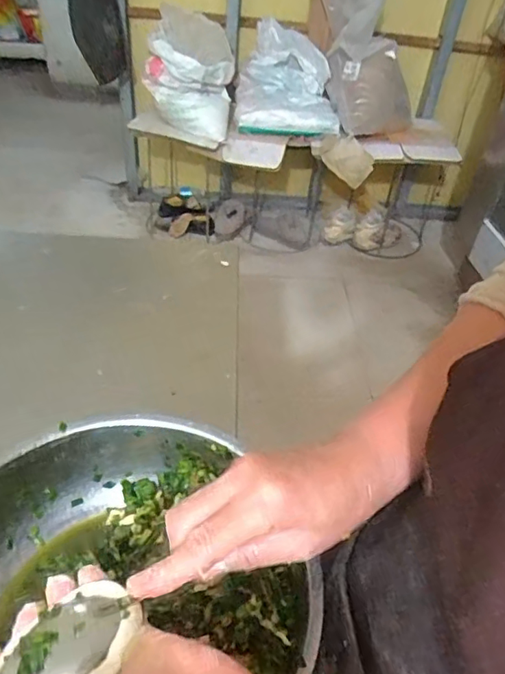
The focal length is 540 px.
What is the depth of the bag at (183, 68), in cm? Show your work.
Opposite edges: (198, 14), (198, 145)
Actual size ≈ 40.2 cm
Size in pixels = 145 - 14 = 131 px
Distance from the camera = focal length · actual size / size in pixels = 540 · 40.2 / 131 = 165.7 cm
